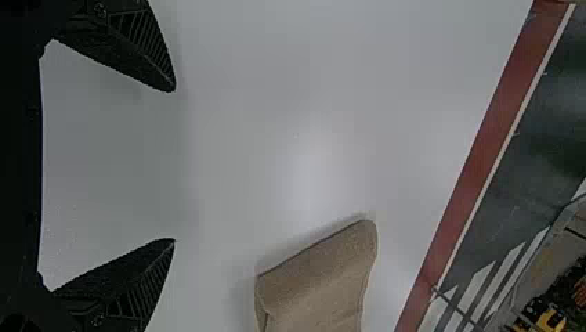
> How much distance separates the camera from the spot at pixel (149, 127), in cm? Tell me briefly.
20.4 cm.
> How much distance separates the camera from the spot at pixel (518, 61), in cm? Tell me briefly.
207.2 cm.
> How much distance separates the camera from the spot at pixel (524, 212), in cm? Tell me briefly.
375.2 cm.
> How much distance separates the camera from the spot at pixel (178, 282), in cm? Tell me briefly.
27.8 cm.
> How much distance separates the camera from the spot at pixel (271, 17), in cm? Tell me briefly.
21.2 cm.
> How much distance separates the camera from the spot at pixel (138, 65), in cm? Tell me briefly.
15.2 cm.
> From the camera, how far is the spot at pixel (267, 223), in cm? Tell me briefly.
About 30.3 cm from the camera.
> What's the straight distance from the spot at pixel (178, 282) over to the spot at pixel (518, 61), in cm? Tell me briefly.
Somewhere around 260.0 cm.
